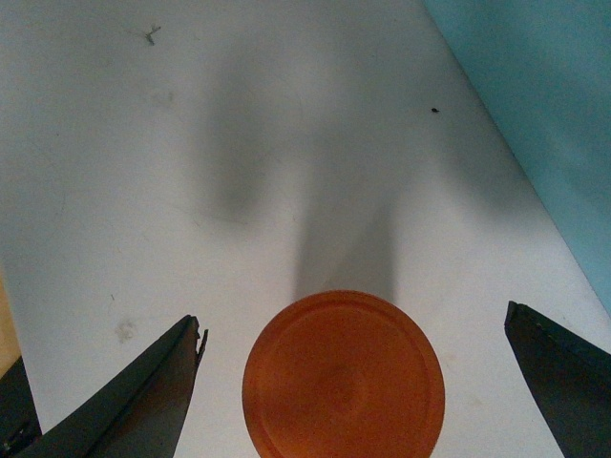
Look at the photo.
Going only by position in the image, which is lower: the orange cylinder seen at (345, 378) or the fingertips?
the orange cylinder seen at (345, 378)
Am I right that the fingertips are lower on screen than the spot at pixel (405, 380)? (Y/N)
N
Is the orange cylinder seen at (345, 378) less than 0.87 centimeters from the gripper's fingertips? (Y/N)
N
